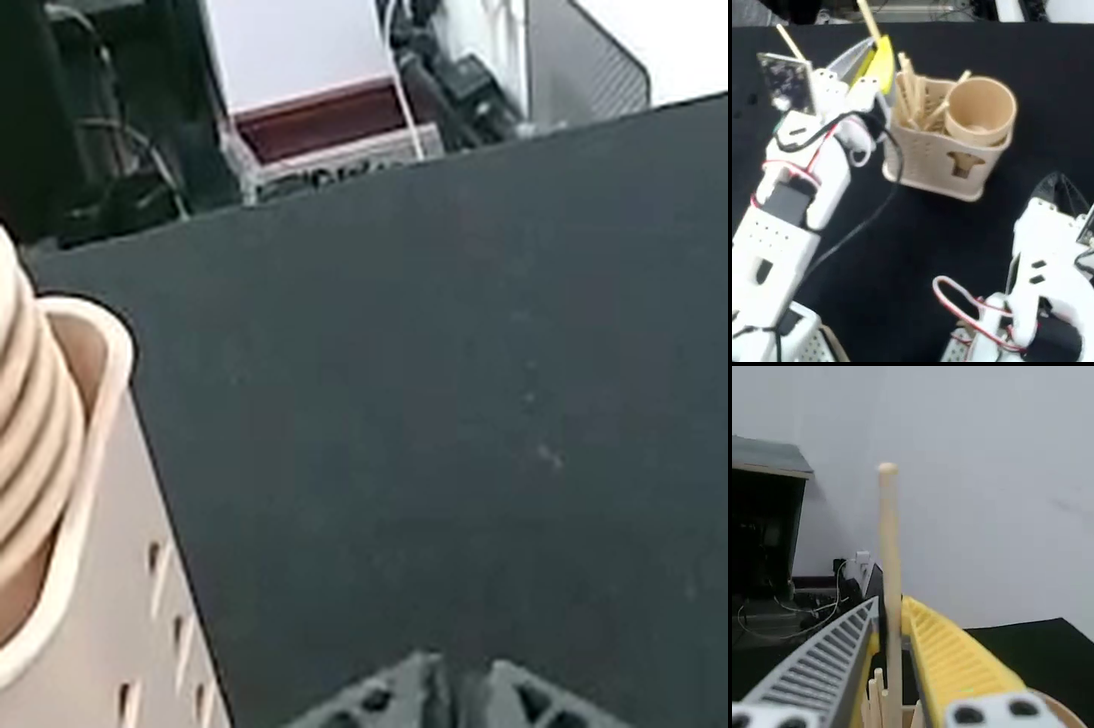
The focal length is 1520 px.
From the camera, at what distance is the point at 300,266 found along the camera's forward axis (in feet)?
1.654

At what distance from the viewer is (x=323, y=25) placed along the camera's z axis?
5.785 ft

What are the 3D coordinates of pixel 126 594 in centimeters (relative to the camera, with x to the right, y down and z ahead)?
(-3.2, 3.2, 21.5)

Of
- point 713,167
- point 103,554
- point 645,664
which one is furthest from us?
point 713,167

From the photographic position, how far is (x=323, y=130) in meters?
1.794

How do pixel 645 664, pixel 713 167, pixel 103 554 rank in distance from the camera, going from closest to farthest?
pixel 103 554 < pixel 645 664 < pixel 713 167

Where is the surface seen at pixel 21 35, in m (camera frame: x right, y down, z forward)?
(-0.332, -0.324, 1.609)

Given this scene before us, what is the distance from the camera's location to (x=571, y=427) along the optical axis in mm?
423

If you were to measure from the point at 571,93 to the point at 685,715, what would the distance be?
102.1cm

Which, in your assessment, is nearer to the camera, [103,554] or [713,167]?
[103,554]

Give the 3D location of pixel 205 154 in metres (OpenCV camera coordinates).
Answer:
(-0.166, -0.223, 1.694)

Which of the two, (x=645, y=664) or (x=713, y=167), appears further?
(x=713, y=167)

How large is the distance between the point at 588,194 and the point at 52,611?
351mm

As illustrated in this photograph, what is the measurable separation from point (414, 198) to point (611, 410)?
0.431 ft

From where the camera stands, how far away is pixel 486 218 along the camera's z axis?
1.662 ft

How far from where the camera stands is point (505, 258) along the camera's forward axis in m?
0.488

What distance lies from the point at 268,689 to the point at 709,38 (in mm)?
791

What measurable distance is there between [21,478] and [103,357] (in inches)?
1.50

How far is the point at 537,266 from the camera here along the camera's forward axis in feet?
1.587

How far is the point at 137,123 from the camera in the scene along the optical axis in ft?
5.676

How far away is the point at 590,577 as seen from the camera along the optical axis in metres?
0.379

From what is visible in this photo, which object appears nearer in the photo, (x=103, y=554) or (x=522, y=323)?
(x=103, y=554)
